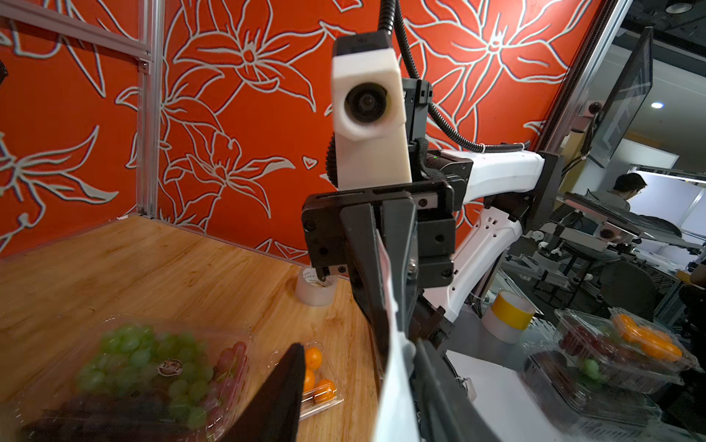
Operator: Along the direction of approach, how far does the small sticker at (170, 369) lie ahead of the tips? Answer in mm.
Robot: The small sticker at (170, 369) is 114 mm ahead.
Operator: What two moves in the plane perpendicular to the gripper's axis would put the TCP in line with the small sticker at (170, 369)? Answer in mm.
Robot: The alignment correction needed for the small sticker at (170, 369) in the gripper's own frame is 213 mm to the left and 186 mm down.
